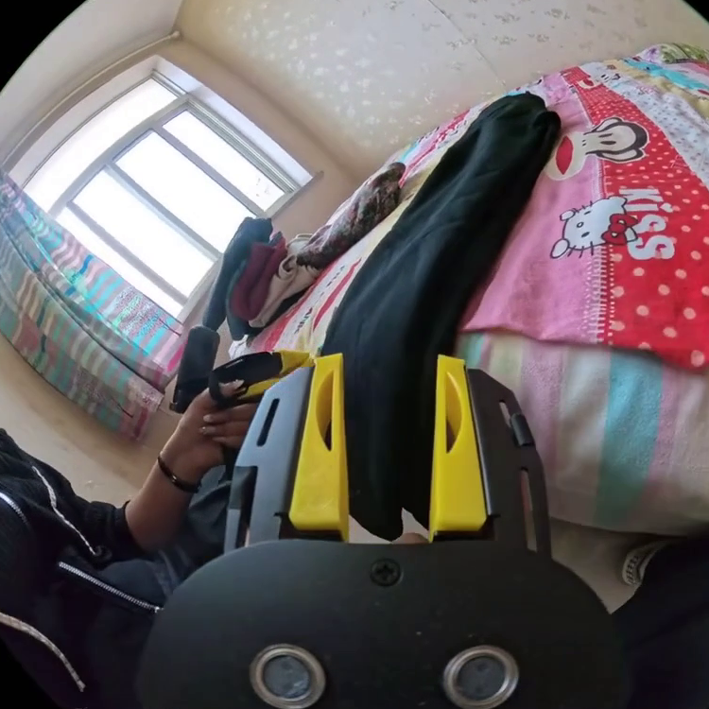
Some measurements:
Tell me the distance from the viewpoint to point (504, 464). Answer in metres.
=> 0.065 m
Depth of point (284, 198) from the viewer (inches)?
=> 69.8 in
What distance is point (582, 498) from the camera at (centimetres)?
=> 10.7 cm
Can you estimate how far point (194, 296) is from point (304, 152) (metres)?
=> 1.333 m
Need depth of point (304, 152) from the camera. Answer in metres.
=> 1.693 m
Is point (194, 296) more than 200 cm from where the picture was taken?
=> no
